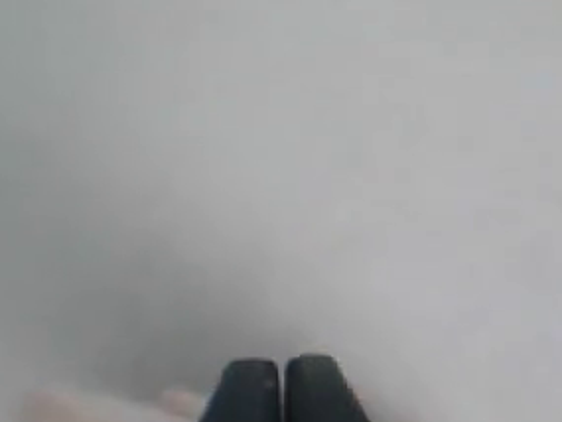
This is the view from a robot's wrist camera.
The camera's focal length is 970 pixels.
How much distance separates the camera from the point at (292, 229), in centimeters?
40.8
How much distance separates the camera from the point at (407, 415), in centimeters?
36.0
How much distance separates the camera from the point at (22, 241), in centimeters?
47.7
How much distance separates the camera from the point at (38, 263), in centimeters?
46.8
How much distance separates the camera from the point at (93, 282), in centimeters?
44.8
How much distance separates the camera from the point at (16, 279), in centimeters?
47.1
